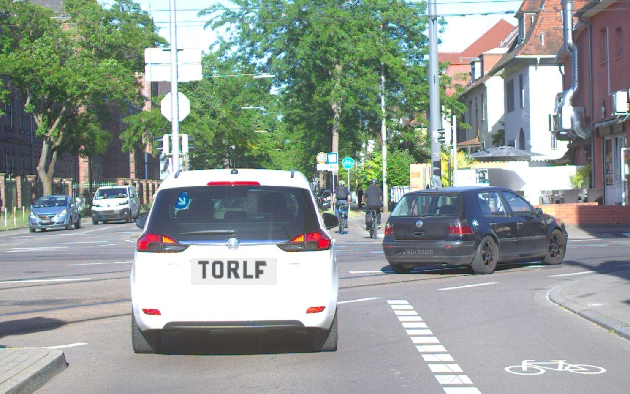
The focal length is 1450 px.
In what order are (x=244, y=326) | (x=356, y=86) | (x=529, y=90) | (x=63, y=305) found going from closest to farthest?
(x=244, y=326) → (x=63, y=305) → (x=529, y=90) → (x=356, y=86)

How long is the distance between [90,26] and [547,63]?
84.4 feet

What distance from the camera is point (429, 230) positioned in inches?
879

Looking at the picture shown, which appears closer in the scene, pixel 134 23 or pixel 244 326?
pixel 244 326

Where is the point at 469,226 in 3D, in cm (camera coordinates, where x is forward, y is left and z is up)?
(2220, -237, -45)

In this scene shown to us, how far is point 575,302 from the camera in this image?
17.3 meters

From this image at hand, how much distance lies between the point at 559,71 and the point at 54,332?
5571 cm

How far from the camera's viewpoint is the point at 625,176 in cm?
5065

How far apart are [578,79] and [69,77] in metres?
31.3

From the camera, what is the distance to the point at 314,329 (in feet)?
38.7

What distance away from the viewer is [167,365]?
480 inches

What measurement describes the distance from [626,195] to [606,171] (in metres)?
2.25

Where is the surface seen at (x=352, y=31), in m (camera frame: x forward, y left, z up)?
(75.45, -1.97, 8.59)

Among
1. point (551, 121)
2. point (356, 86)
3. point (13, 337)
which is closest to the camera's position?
point (13, 337)

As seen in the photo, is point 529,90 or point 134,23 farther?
point 134,23

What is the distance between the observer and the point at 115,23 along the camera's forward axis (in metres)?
77.6

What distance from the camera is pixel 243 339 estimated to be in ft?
41.3

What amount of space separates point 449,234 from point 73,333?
8709 millimetres

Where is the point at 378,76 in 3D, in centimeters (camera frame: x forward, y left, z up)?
(7670, -339, 633)

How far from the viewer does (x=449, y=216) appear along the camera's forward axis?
22.3 metres

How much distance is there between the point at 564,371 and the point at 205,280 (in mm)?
2988

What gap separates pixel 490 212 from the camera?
73.6 feet

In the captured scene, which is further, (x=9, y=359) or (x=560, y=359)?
(x=560, y=359)
